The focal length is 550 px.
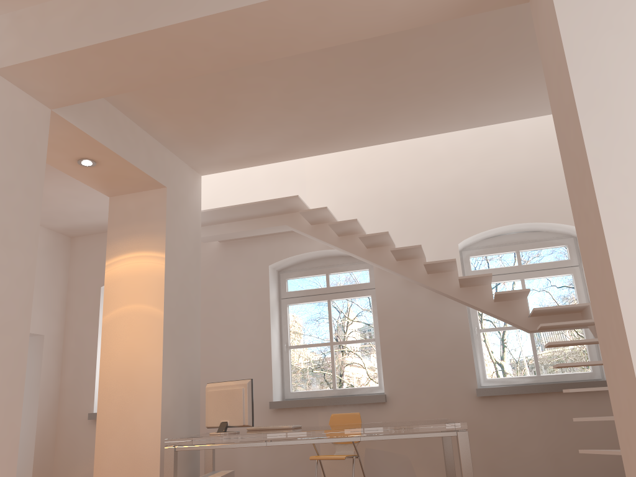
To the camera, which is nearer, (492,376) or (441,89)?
(441,89)

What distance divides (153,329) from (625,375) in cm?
383

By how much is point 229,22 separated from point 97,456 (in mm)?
3737

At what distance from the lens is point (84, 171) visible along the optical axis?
15.7 ft

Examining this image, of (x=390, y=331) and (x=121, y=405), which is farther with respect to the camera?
(x=390, y=331)

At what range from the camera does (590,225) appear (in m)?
2.35

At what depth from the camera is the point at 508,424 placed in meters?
5.63

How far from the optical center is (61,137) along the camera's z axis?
13.8 ft

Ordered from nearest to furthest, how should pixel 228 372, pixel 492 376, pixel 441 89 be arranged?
pixel 441 89 < pixel 228 372 < pixel 492 376

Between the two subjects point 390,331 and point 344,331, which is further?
point 344,331

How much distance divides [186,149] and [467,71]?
2706mm

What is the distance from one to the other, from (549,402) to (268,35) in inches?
179

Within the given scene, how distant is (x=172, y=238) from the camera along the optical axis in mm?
5212

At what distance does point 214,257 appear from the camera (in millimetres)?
7075

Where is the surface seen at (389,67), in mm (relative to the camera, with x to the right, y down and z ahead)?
(550, -1324, 4261)

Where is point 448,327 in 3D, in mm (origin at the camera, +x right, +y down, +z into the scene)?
(1429, 972, 6051)

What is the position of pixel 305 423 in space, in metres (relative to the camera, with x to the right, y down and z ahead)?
(-0.14, 2.08, 6.19)

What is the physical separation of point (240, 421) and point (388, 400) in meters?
2.12

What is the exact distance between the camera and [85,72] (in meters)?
3.44

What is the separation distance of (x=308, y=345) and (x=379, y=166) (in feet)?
7.77

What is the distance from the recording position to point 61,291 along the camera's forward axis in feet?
24.4

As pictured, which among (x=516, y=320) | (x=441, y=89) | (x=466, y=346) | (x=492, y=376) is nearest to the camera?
(x=441, y=89)

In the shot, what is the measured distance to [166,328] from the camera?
490 cm
